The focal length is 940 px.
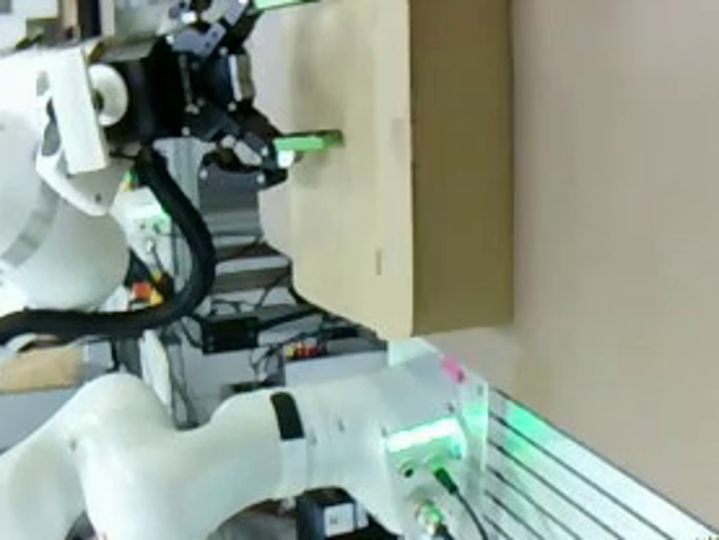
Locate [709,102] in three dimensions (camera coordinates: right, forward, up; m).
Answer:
(0.159, 0.408, 0.078)

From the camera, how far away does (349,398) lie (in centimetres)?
95.9

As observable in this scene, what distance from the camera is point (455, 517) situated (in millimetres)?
964

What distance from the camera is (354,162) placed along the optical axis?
2.067 feet

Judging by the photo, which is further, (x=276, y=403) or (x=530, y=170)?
(x=276, y=403)

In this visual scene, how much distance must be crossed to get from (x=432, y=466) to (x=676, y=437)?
0.518 metres

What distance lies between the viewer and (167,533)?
2.773 feet

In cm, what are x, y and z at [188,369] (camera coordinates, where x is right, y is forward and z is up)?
(-49.8, 271.3, -28.7)

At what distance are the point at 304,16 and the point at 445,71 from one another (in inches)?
6.40

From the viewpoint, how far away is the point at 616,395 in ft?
1.648

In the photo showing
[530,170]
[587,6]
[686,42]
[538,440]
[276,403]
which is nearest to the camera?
[686,42]

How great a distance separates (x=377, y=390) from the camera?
973mm

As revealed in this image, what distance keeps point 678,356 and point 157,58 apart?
0.382m

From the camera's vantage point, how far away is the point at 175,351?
2631 mm

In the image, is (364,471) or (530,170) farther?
(364,471)

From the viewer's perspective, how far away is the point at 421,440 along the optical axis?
3.111 feet

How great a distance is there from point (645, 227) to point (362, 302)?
23.0cm

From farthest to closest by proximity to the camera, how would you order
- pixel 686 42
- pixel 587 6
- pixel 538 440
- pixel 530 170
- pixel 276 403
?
pixel 276 403 → pixel 538 440 → pixel 530 170 → pixel 587 6 → pixel 686 42

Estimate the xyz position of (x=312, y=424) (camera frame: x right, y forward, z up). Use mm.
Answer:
(-47, 932, -153)

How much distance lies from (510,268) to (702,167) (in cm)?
19.7

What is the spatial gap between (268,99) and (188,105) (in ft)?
0.508

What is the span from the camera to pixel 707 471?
43.5 centimetres

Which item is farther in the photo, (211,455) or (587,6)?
(211,455)
